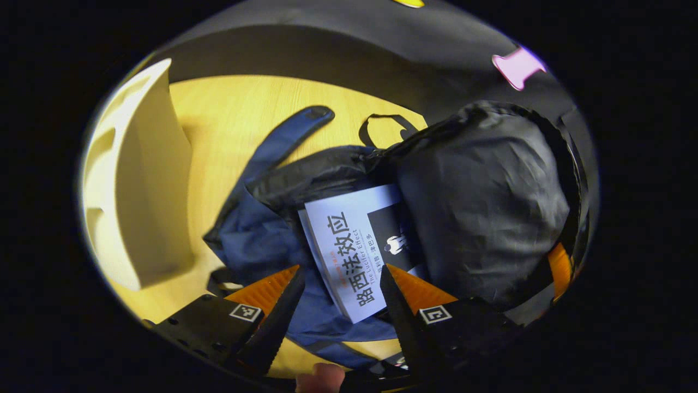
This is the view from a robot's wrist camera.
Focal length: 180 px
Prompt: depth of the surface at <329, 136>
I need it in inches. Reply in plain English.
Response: The surface at <329, 136> has a depth from the camera of 12.0 inches.

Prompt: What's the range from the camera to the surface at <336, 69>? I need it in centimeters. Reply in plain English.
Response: The surface at <336, 69> appears at a camera distance of 29.7 centimeters.

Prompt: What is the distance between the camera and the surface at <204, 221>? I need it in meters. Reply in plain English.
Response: The camera sees the surface at <204, 221> at a depth of 0.174 meters.

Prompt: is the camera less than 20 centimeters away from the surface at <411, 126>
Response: no

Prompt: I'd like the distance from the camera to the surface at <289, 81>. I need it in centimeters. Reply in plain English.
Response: In this image, the depth of the surface at <289, 81> is roughly 30.0 centimeters.

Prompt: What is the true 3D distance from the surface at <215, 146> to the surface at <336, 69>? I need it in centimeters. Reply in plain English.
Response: The real-world distance between the surface at <215, 146> and the surface at <336, 69> is approximately 32.3 centimeters.

